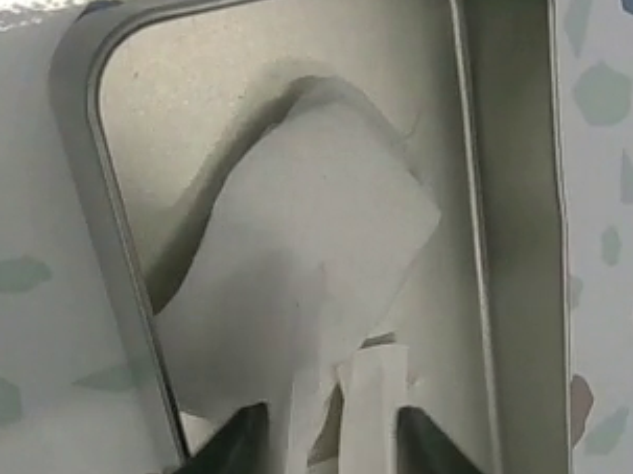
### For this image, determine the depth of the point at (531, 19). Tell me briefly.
Somewhere near 0.171 m.

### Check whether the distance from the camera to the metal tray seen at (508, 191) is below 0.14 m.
no

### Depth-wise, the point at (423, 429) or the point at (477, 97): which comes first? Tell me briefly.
I'd say the point at (423, 429).

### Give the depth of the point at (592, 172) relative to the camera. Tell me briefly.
It's about 0.209 m away.

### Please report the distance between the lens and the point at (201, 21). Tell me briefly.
I'd say 0.154 m.

